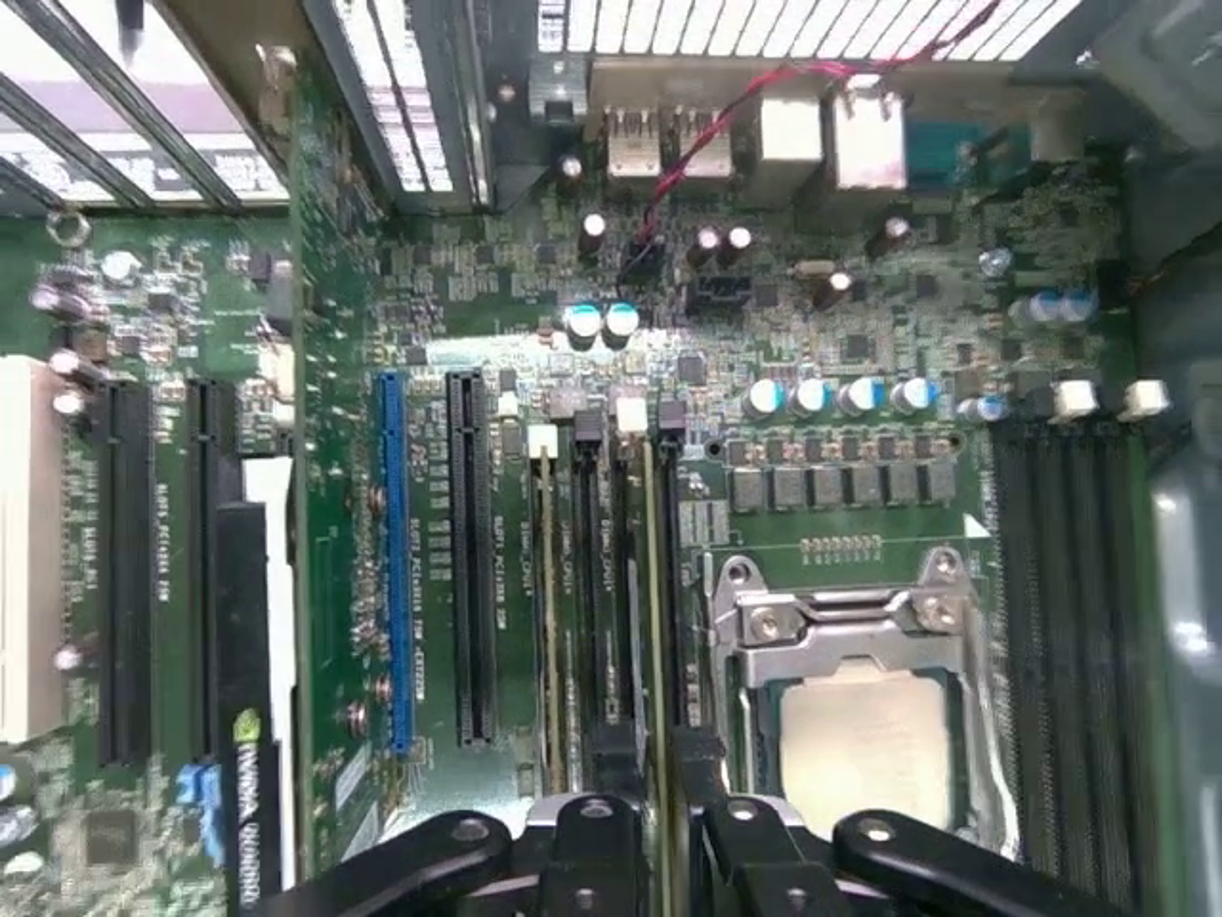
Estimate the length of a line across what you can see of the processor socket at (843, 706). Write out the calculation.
Real size ≈ 7.3 cm
Endpoints: (716, 713), (987, 700)
Apparent size = sqrt((987 - 716)^2 + (713 - 700)^2) = 271 px
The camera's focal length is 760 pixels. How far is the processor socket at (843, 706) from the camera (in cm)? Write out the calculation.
Depth = focal length * real size / apparent size = 760 * 7.3 / 271 = 20.5 cm
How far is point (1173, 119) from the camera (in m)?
0.162
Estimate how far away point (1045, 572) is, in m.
0.203
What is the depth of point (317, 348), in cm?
12.6
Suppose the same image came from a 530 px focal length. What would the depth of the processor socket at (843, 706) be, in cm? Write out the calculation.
Depth = focal length * real size / apparent size = 530 * 7.3 / 271 = 14.3 cm
